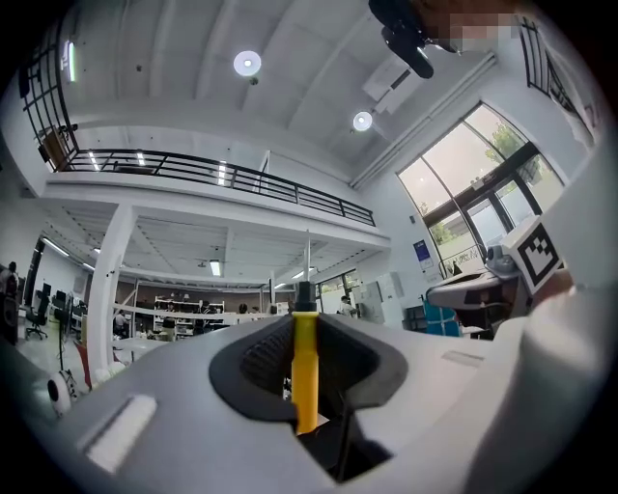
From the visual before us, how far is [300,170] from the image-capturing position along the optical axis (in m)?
3.88

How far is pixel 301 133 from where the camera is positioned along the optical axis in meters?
4.09

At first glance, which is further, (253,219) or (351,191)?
(351,191)

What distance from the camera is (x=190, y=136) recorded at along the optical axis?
11.254 feet

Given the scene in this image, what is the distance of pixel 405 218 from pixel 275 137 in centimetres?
439.2

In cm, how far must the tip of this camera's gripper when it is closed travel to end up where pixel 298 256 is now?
405.7

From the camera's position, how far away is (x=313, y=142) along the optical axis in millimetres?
4387

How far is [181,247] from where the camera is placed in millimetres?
2747

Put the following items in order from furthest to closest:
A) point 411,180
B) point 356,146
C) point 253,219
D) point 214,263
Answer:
point 356,146, point 411,180, point 214,263, point 253,219

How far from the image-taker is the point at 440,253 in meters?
2.82

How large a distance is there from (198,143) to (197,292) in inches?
231.01

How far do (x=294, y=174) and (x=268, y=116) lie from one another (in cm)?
224.5

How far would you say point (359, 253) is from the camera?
4.67 m

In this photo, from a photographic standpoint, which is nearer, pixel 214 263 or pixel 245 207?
pixel 245 207

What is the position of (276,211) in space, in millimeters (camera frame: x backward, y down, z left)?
(-2302, -521, 458)

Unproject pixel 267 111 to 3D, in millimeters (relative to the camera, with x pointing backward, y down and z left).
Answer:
(-3446, -4043, 1123)

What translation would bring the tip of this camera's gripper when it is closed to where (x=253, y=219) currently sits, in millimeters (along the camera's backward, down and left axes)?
(-1917, -406, 753)

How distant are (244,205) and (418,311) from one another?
437.3 centimetres

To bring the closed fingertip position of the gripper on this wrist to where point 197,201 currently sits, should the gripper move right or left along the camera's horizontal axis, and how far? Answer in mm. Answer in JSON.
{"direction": "left", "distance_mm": 1472}

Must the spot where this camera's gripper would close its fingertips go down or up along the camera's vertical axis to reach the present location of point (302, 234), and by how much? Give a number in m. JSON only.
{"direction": "up", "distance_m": 0.208}

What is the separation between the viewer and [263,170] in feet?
13.38

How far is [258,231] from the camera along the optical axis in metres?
2.21

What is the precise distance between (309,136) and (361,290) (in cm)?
519.1

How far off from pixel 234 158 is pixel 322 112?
11.267 ft

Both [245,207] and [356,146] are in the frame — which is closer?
[245,207]

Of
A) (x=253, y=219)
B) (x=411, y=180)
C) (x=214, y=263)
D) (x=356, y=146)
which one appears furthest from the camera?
(x=356, y=146)

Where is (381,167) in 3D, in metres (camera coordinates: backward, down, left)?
(-4.107, -2.502, -2.514)
